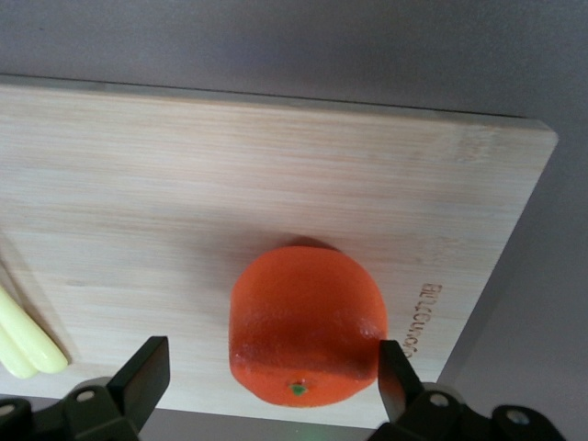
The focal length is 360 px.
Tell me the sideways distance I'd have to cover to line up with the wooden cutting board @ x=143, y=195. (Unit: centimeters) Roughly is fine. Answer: 6 cm to the left
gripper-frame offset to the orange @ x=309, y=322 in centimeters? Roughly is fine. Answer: 2 cm to the right, 3 cm up, 2 cm back
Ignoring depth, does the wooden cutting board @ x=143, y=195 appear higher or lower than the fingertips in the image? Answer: higher
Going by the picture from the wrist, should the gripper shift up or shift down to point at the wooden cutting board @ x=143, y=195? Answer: up
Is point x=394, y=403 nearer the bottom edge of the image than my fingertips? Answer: yes
